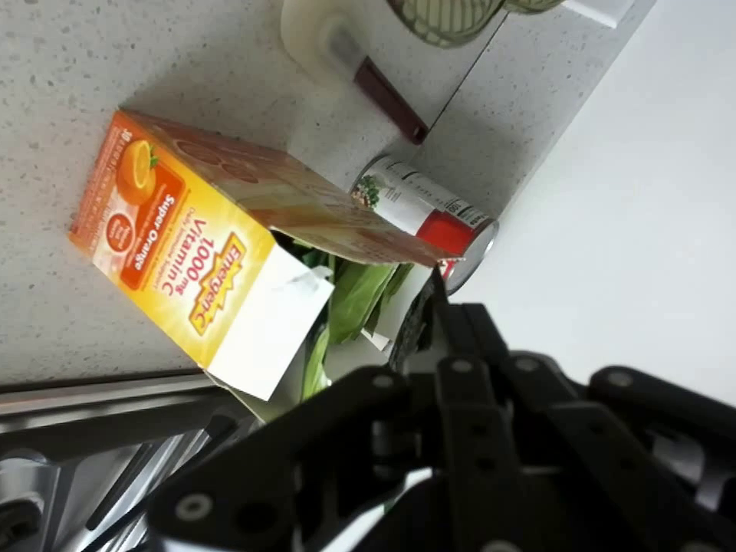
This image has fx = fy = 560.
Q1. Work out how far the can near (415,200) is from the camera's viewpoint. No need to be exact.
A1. 44 cm

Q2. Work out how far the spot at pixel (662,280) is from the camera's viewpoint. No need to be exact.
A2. 48 cm

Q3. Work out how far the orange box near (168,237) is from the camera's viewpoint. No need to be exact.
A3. 23 cm

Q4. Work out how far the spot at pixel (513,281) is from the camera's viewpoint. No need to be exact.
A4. 52 cm

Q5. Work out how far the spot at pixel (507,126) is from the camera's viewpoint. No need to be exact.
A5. 50 cm

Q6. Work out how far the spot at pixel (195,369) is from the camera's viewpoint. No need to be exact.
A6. 44 cm

